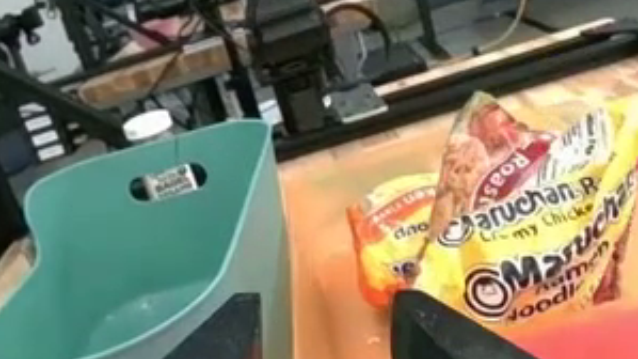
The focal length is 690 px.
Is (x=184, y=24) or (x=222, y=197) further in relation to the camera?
(x=184, y=24)

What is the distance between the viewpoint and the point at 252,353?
84 millimetres

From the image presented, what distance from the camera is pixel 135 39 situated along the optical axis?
201.2cm

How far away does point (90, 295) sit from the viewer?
48.0 cm

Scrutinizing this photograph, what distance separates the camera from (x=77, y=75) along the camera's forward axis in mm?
1760

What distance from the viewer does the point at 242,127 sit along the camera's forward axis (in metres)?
0.442

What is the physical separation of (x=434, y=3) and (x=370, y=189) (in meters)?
3.807

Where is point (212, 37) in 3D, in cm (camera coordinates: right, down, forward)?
(-26.3, -34.3, 169.3)

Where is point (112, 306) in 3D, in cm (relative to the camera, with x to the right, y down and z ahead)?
(-15.0, 9.1, 48.7)

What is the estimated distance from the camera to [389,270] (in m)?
0.419

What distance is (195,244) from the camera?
19.23 inches

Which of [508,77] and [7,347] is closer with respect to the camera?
[7,347]

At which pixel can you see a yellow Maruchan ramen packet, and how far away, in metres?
(530,238), 0.283 metres

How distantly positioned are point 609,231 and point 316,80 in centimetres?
49.2

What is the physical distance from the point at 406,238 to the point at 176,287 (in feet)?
0.586

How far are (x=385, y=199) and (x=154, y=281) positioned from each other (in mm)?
177

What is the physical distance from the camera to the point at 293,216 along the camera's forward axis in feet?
2.058
